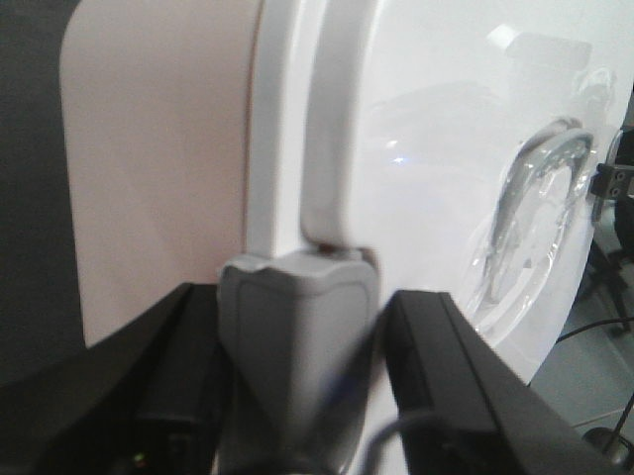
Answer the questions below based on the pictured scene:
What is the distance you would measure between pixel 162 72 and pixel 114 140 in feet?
0.078

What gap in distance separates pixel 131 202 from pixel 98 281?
0.120 ft

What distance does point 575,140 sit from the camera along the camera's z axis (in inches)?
8.47

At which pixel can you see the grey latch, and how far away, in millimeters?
(297, 335), 89 millimeters

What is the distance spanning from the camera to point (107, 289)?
0.140 m

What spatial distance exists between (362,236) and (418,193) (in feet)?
0.083

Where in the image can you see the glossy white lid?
(436, 149)

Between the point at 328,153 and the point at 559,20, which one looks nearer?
the point at 328,153

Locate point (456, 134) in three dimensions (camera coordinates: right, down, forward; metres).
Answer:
(0.039, -0.021, 0.127)

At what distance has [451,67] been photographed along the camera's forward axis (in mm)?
115

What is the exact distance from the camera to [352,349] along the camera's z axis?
0.334 feet

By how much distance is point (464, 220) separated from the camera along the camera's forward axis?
15.5 cm

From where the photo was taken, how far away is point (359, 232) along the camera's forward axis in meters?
0.101

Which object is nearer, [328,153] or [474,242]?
[328,153]

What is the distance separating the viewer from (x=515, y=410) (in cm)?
7.1

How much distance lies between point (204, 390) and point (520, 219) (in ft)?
0.541

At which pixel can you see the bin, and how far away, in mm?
(158, 168), 109 mm

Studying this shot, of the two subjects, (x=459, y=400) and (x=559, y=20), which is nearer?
(x=459, y=400)

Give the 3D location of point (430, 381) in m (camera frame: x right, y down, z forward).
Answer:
(0.021, 0.027, 0.080)

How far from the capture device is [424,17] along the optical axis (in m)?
0.099
